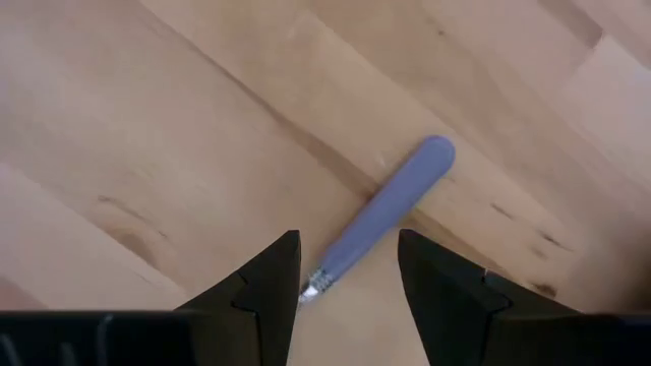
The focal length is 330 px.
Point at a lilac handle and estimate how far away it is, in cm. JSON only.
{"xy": [392, 208], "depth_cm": 17.0}
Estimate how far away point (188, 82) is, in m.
0.163
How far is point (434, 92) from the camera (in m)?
0.177
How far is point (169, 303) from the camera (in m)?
0.163
